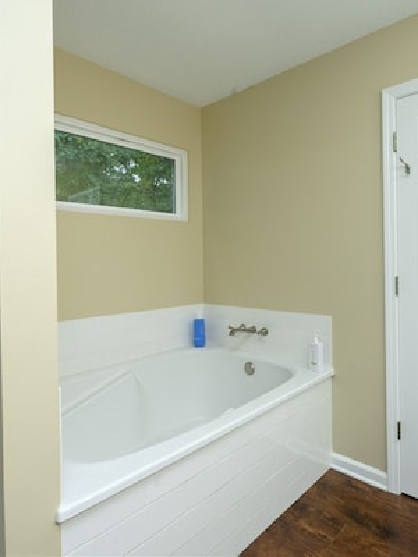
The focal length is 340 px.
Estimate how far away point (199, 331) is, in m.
2.518
